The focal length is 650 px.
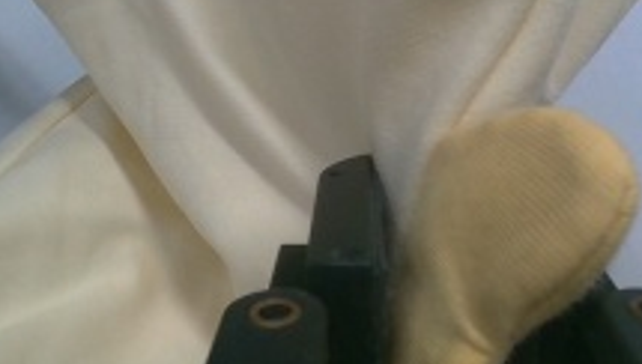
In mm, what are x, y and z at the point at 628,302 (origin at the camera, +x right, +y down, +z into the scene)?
(36, 14, 73)

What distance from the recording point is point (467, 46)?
0.268 ft

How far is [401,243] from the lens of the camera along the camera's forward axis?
3.37 inches

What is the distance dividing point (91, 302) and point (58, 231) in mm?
23

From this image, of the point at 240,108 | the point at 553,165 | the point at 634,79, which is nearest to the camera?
the point at 553,165

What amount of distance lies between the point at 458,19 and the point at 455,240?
2.9cm

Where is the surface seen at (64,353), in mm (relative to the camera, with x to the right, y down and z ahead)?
(-64, 43, 169)

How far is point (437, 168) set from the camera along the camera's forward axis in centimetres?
8.2

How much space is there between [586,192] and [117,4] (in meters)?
0.103

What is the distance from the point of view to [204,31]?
0.123m

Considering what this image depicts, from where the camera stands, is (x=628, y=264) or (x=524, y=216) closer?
(x=524, y=216)

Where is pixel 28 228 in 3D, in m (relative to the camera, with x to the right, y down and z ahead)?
(-0.080, 0.013, 0.183)

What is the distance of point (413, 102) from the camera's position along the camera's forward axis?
0.086 metres

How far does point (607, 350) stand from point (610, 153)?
0.021 meters

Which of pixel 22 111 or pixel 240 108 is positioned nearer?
pixel 240 108

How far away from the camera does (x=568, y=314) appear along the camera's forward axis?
0.077 metres

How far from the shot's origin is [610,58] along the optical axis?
0.751 ft

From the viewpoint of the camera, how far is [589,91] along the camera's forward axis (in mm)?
221

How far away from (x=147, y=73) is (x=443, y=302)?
0.087m

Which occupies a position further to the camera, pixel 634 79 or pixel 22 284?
pixel 634 79

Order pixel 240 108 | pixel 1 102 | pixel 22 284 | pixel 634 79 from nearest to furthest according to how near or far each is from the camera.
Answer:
pixel 240 108 < pixel 22 284 < pixel 634 79 < pixel 1 102

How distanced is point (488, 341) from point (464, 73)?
0.109ft

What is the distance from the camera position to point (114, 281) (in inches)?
7.09
